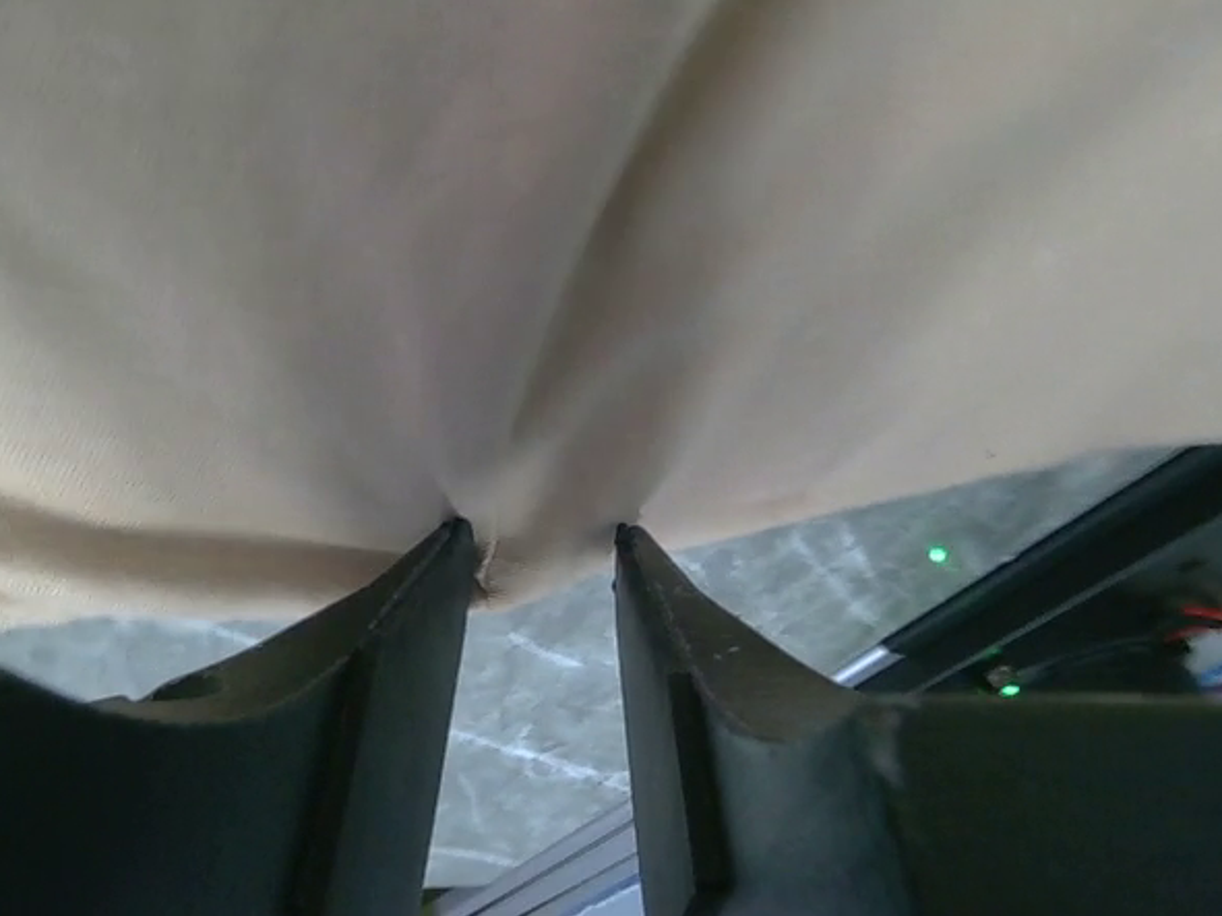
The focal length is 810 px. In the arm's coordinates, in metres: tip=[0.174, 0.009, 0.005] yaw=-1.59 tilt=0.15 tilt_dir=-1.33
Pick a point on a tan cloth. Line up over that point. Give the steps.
Tan cloth: pixel (321, 247)
Spot straight below the gripper: (537, 539)
Error right in the picture ≈ -0.025 m
Error up in the picture ≈ 0.064 m
Picture right, in the arm's axes = (cos(yaw), sin(yaw)) = (cos(-1.59), sin(-1.59)) = (-0.019, -1.000)
Picture up, in the arm's axes = (-sin(yaw), cos(yaw)) = (1.000, -0.019)
Move = error right × picture right + error up × picture up = -0.025 × (-0.019, -1.000) + 0.064 × (1.000, -0.019) = (0.064, 0.024) m
Target = tip + move = (0.174, 0.009) + (0.064, 0.024) = (0.238, 0.033) m
Length of the move = √(0.064² + 0.024²) = 0.068 m
Lined up before moving (within 0.02 m)? 0.068 ≥ 0.02, so no
